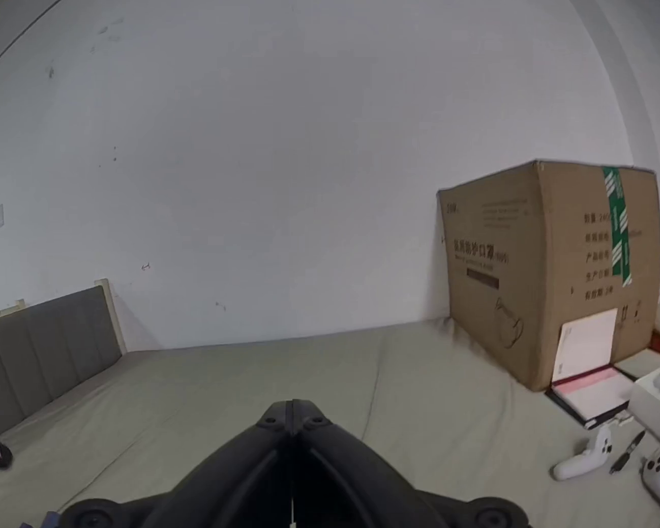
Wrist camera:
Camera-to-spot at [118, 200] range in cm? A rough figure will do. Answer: Estimated at 106 cm.
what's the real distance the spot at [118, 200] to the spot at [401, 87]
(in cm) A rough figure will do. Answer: roughly 132 cm
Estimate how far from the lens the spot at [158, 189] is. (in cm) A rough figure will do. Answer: 106 cm from the camera.
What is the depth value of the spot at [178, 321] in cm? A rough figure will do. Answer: About 113 cm from the camera.
